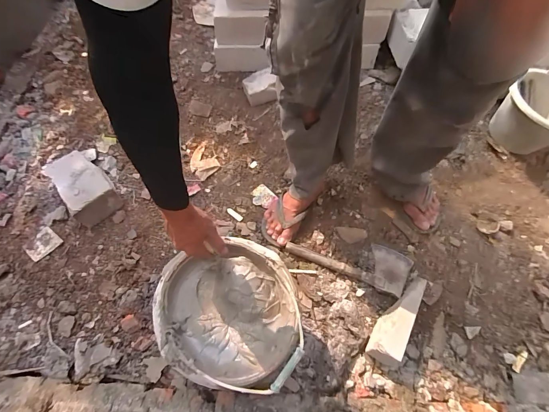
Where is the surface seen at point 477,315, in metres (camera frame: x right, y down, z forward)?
(0.480, 0.261, 0.768)

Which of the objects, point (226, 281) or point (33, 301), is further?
point (33, 301)

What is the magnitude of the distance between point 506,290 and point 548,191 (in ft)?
1.169

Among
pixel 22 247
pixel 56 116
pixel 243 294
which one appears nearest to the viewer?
pixel 243 294

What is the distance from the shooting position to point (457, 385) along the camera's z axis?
0.690 metres

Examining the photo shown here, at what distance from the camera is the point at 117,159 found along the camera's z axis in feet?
3.149

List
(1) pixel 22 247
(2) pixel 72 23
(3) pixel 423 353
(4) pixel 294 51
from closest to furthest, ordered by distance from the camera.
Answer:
(4) pixel 294 51 < (3) pixel 423 353 < (1) pixel 22 247 < (2) pixel 72 23

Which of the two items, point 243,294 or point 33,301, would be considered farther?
point 33,301

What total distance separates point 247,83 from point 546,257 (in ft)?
3.173

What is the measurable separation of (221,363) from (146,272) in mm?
331

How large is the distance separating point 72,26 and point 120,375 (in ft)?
4.163

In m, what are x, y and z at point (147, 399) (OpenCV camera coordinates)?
(-0.254, 0.386, 0.626)

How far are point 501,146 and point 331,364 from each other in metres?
0.811

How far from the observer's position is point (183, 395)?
63.7 cm

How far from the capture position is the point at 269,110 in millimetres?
1050

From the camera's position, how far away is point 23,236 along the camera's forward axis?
83.9 cm

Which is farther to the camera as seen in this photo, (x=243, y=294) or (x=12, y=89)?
(x=12, y=89)

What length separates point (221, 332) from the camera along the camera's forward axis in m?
0.632

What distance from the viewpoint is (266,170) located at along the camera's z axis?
0.957 metres

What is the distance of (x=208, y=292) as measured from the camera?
25.80 inches

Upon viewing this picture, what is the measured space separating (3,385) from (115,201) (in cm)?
45.7

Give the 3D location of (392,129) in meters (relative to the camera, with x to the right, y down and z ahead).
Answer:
(0.265, -0.172, 0.725)

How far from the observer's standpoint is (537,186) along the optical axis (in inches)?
36.85
